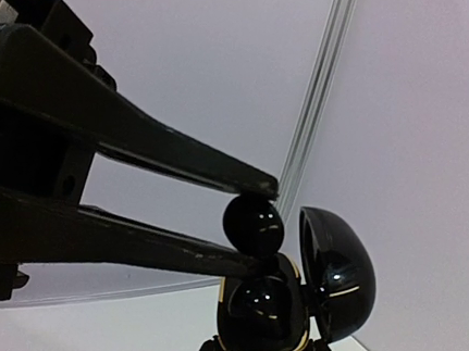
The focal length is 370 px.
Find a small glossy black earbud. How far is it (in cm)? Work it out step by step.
Location: (254, 228)
Edges: (253, 196), (253, 257)
Apparent span = 257 - 196 = 61 px
Physical span ≈ 1.5 cm
Distance from the camera = focal length · physical span / apparent span = 370 · 1.5 / 61 = 9.1 cm
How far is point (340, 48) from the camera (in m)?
0.704
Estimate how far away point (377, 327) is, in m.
0.623
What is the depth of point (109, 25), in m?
0.477
